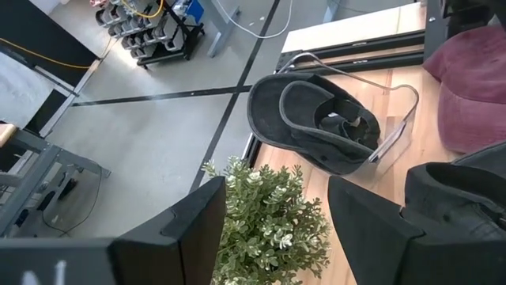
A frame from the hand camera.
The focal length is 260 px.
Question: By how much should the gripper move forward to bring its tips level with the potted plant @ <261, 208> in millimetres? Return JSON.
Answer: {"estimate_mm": 155}

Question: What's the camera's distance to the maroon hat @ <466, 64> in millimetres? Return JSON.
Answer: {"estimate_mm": 380}

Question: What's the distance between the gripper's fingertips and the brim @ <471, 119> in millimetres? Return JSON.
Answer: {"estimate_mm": 392}

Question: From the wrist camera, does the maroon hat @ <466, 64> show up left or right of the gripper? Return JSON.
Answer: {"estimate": "right"}

